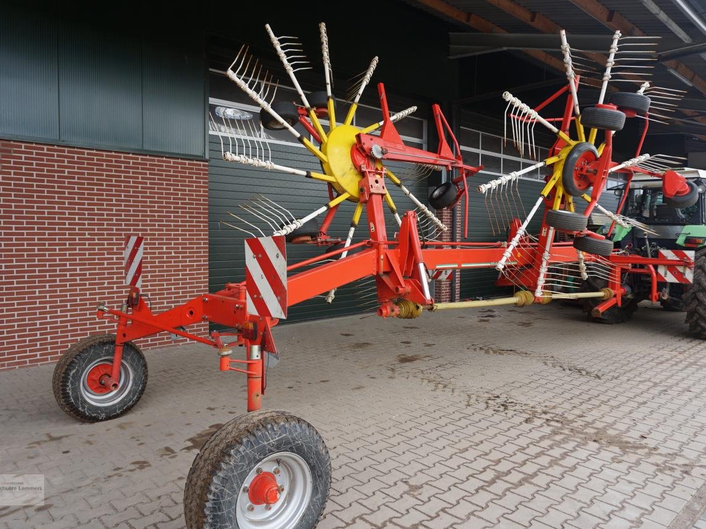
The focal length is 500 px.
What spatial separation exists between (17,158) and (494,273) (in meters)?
9.59

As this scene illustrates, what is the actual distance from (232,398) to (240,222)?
3.48 meters

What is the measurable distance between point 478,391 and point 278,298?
9.31 ft

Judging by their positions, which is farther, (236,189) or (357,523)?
(236,189)

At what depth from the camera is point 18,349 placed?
540 centimetres

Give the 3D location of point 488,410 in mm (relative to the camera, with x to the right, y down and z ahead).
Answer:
(1189, 1282, 4398)

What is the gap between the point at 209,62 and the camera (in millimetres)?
6940

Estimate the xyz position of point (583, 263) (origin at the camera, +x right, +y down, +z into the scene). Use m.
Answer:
(2.95, -0.01, 6.41)

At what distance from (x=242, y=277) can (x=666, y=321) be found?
23.5 ft

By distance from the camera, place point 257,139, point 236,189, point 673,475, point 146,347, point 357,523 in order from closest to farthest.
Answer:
point 357,523 → point 673,475 → point 257,139 → point 146,347 → point 236,189

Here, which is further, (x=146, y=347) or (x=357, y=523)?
(x=146, y=347)

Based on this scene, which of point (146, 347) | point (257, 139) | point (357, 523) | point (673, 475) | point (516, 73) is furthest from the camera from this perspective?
point (516, 73)

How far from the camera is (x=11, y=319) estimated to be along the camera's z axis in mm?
5361

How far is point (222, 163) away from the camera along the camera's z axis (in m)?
7.32

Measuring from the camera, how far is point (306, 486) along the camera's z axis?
2.58 metres

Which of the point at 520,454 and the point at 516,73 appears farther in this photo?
the point at 516,73

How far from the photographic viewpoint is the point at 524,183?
40.2ft

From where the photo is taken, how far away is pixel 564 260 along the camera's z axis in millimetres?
6104

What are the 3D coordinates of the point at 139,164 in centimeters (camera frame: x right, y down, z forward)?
(-263, -123, 620)

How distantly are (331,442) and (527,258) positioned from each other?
136 inches

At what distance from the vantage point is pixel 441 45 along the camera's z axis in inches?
385

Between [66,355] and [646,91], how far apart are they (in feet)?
23.3

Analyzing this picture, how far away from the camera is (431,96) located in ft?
32.0
